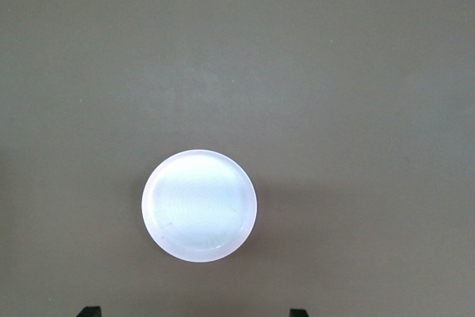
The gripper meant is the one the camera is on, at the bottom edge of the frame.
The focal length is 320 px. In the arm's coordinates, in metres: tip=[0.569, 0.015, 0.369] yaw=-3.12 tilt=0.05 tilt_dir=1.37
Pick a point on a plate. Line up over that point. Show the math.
Plate: pixel (199, 204)
Where the gripper would land: (213, 199)
Gap right in the picture ≈ -0.022 m
Gap up in the picture ≈ -0.010 m
Picture right, in the arm's axes = (cos(yaw), sin(yaw)) = (cos(-3.12), sin(-3.12)) = (-1.000, -0.022)
Picture up, in the arm's axes = (-sin(yaw), cos(yaw)) = (0.022, -1.000)
Move = gap right × picture right + gap up × picture up = -0.022 × (-1.000, -0.022) + (-0.010) × (0.022, -1.000) = (0.022, 0.010) m
Target = tip + move = (0.569, 0.015) + (0.022, 0.010) = (0.591, 0.025) m
Length of the move = √(0.022² + 0.010²) = 0.024 m
Already lined up (within 0.02 m)? 0.024 ≥ 0.02, so no
